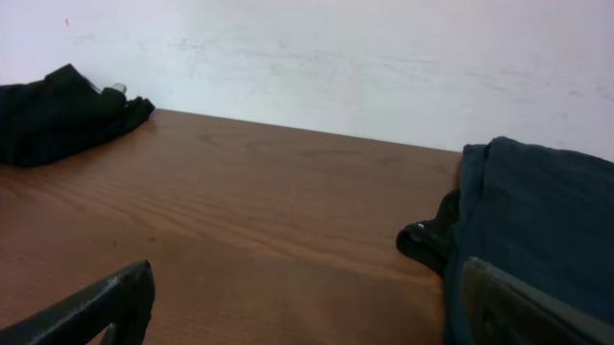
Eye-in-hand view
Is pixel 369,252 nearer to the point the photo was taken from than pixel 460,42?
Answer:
yes
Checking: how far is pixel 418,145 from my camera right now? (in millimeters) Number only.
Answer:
593
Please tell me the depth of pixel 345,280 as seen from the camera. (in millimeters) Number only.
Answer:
309
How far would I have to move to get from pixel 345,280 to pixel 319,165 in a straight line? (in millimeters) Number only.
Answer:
236
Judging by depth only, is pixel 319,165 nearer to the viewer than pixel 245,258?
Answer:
no
